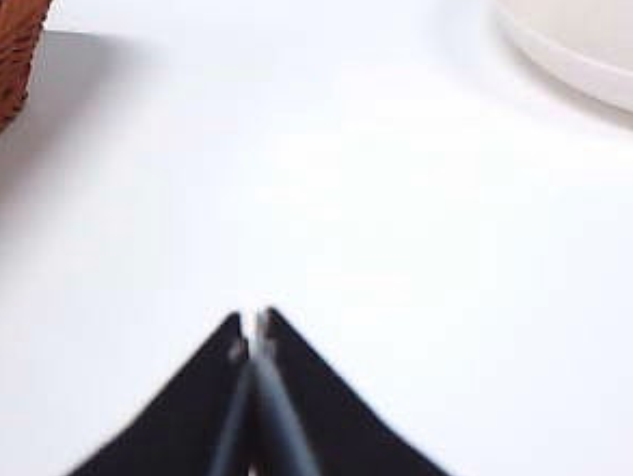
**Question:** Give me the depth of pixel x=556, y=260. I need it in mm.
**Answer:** 302

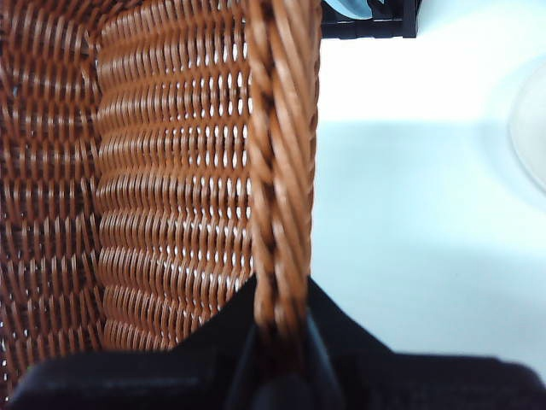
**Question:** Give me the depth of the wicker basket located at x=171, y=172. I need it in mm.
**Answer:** 213

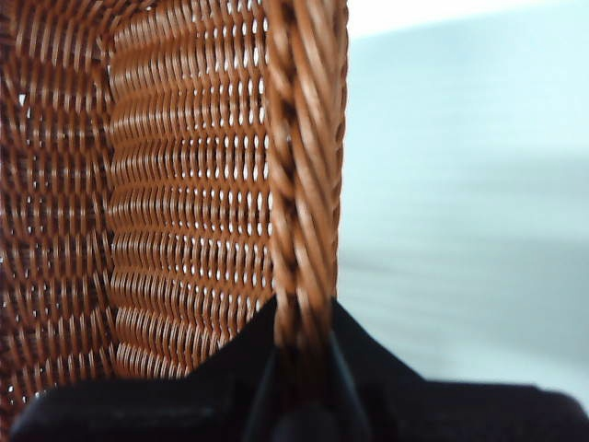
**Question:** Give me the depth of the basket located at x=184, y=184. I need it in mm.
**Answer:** 216

